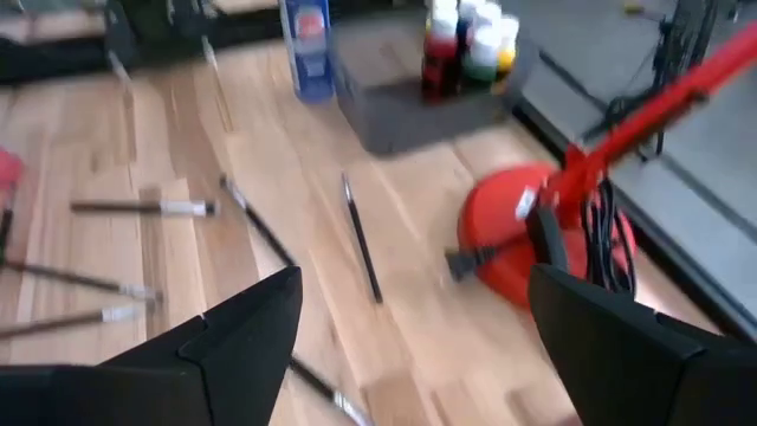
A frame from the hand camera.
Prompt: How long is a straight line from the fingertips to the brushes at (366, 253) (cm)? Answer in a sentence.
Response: The distance separating the brushes at (366, 253) from the fingertips is 22.1 cm.

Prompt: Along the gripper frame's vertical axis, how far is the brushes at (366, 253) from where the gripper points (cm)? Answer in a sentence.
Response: The TCP, moving up or down in the end effector's frame to center on the brushes at (366, 253), needs to go 9.2 cm down.

